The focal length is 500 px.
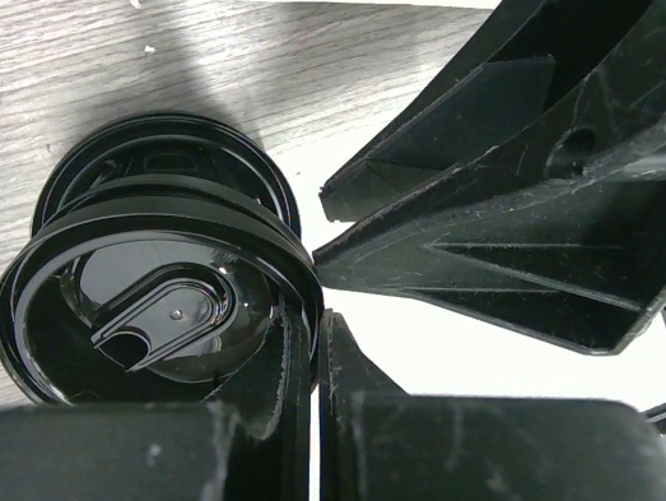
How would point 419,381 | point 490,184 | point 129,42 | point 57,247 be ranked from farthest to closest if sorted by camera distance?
point 419,381 → point 129,42 → point 57,247 → point 490,184

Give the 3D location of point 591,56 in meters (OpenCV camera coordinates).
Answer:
(0.056, -0.042, 0.110)

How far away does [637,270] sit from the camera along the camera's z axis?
104 millimetres

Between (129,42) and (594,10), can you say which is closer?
(594,10)

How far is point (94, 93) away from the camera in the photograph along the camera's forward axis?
0.170 metres

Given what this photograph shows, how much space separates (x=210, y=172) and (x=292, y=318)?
0.202 ft

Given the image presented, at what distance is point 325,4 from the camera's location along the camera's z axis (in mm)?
178

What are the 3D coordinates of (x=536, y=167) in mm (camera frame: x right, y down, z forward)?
(36, -14, 88)

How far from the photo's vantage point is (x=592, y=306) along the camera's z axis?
4.92 inches

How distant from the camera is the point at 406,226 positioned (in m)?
0.112

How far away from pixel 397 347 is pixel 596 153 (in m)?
0.203

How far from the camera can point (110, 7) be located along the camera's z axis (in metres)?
0.159

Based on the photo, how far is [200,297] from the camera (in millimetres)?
143

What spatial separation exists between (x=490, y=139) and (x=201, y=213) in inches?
3.01

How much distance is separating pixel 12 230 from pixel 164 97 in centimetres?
7.6

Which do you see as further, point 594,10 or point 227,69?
point 227,69

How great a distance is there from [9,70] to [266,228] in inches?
4.19

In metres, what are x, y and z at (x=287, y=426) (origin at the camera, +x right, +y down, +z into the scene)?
(-0.006, 0.024, 0.067)

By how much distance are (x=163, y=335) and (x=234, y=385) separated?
0.072 metres

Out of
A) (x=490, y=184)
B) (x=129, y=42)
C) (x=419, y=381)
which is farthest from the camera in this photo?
(x=419, y=381)

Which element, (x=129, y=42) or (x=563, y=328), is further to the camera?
(x=129, y=42)

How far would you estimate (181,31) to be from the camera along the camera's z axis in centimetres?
16.9

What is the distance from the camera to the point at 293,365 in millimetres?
98
